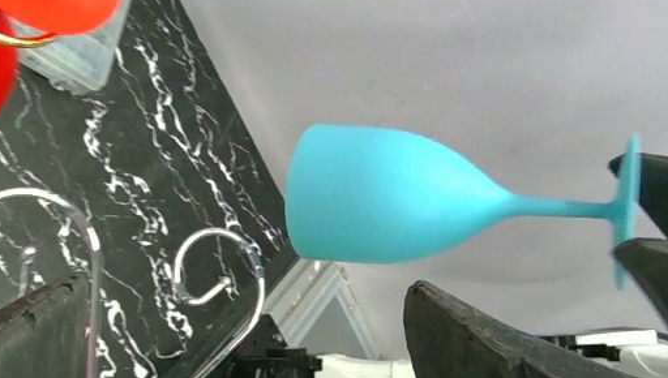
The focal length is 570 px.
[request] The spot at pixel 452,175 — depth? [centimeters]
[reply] 31.1 cm.
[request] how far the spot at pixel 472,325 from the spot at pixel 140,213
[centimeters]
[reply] 57.8 cm.
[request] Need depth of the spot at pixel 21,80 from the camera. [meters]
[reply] 0.545 m.
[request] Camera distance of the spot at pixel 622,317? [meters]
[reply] 0.733 m.
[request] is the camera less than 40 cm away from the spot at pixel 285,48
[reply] No.
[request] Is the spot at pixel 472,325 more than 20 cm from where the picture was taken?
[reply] No.
